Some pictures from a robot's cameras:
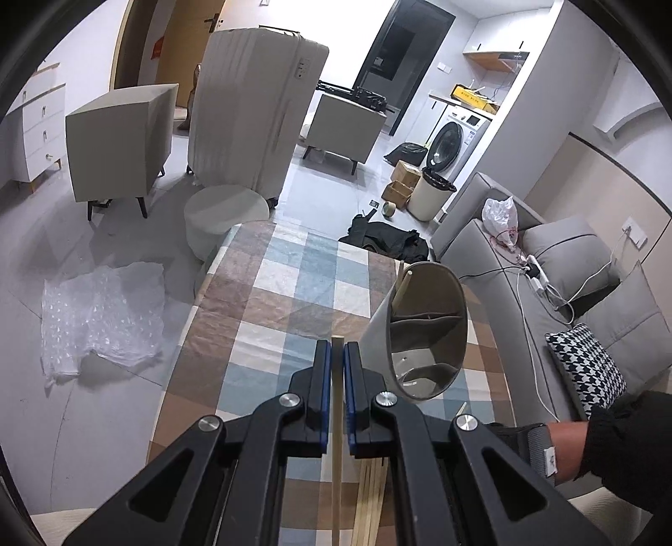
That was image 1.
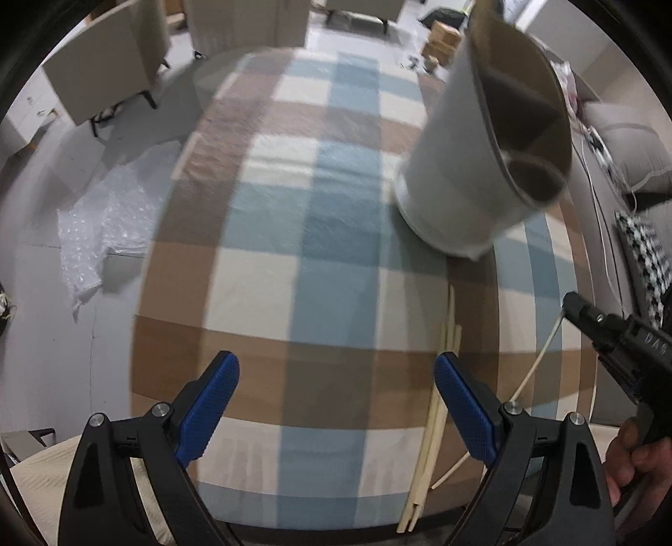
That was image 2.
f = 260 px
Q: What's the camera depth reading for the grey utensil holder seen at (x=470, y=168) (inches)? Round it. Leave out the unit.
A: 5
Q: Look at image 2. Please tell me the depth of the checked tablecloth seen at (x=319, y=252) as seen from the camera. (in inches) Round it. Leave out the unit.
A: 8
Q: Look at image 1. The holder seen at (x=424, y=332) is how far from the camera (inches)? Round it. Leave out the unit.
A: 10
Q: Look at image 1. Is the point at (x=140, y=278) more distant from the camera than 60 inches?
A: No
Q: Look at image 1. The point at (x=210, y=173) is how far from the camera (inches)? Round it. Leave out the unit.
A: 33
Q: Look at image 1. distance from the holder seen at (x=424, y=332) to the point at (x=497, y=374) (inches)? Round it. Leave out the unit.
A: 13
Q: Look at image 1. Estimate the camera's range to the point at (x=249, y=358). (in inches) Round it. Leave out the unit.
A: 12
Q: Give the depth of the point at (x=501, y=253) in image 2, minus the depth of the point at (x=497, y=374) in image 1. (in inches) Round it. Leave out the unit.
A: -8
